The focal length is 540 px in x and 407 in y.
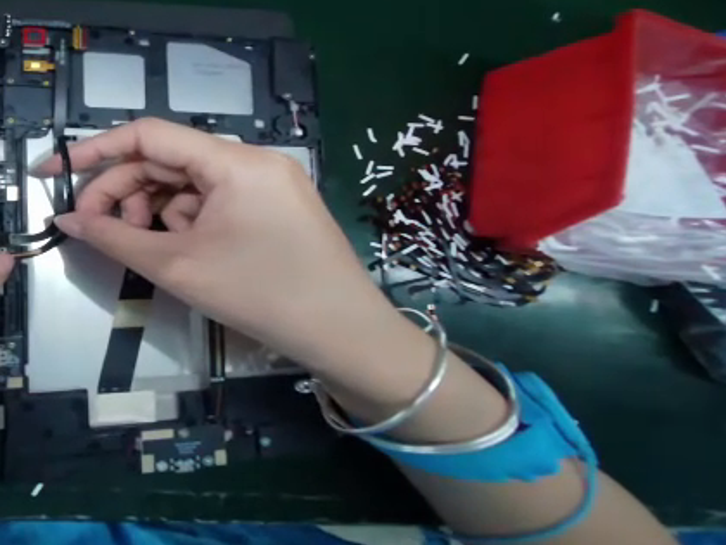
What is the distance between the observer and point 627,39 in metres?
0.31

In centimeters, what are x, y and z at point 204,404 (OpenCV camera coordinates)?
(-5.7, 7.3, 23.3)

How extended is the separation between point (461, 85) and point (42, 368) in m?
0.31

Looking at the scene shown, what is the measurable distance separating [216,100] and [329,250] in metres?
0.11

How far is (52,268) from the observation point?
18.8 centimetres

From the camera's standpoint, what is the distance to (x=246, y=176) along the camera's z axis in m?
0.16

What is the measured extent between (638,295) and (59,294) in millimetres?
368

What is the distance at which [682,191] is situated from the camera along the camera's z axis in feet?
1.21

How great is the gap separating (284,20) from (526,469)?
0.794 feet

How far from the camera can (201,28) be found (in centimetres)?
22.4

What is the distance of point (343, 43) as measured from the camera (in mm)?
310

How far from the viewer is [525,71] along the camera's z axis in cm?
34.8

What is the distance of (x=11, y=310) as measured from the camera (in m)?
0.18

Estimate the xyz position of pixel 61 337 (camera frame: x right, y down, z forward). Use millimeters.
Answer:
(-102, 39, 193)

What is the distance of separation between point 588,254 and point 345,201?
0.10 metres

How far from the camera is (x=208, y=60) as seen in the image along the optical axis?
22.8 centimetres

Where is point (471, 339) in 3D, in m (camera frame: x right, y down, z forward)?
(0.050, 0.046, 0.379)
